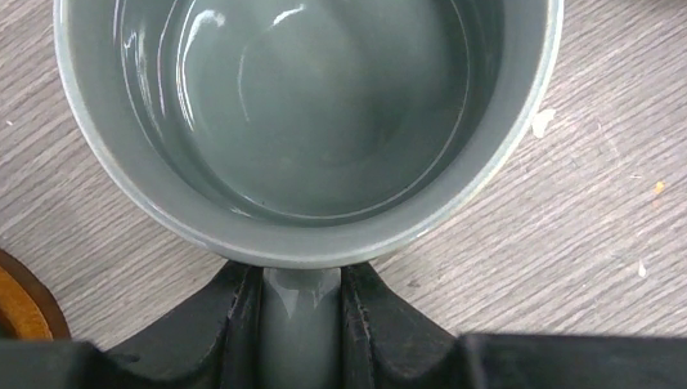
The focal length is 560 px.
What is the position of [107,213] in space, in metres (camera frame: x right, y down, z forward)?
(-0.088, 0.007, 0.200)

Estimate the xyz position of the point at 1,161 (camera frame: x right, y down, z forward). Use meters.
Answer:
(-0.128, -0.012, 0.199)

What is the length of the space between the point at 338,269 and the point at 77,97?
0.193ft

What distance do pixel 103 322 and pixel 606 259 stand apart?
0.184 meters

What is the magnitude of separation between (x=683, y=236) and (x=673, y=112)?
0.142 feet

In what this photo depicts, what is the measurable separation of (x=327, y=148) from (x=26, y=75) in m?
0.139

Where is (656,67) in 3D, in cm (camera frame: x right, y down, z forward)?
(10.8, -4.4, 19.8)

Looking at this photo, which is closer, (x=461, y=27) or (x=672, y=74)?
(x=461, y=27)

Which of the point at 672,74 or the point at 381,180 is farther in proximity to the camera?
the point at 672,74

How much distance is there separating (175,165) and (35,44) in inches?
4.98

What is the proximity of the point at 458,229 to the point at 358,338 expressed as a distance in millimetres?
116

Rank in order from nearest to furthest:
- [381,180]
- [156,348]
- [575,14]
1. [156,348]
2. [381,180]
3. [575,14]

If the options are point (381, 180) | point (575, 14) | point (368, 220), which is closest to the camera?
point (368, 220)

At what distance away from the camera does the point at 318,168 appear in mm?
125

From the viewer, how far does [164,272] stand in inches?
7.93

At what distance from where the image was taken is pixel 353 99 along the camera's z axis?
0.414 feet

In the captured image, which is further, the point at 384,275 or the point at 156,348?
the point at 384,275

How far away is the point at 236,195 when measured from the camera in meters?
0.122

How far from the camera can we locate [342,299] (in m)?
0.115

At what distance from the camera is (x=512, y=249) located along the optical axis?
201 mm

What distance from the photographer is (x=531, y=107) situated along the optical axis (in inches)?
3.80

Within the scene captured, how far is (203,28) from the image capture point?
0.123 metres

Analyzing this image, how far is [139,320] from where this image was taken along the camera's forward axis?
7.97 inches
